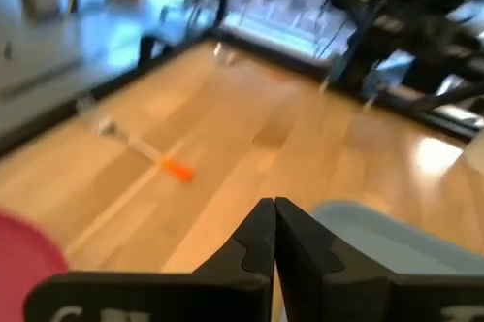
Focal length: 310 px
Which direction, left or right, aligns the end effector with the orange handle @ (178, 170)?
left

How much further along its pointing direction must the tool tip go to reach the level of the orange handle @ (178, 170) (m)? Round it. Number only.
0.31

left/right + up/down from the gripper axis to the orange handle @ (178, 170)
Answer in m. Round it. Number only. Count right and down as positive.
[-0.10, 0.11]

